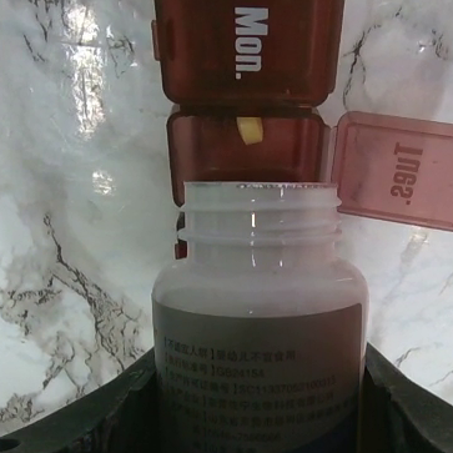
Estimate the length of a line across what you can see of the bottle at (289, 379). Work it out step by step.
Physical span: about 4.4 cm
Endpoints: (160, 379), (360, 379)
Span in the image = 360 - 160 = 200 px
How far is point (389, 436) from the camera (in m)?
0.09
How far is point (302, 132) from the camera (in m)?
0.12
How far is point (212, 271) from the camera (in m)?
0.10
